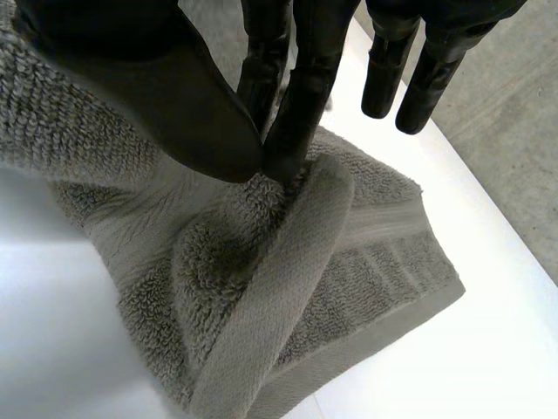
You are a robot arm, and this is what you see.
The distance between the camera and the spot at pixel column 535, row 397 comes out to 31.5 cm.
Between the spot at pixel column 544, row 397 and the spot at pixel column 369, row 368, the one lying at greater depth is the spot at pixel column 544, row 397.
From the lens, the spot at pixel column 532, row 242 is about 55.2 cm away.
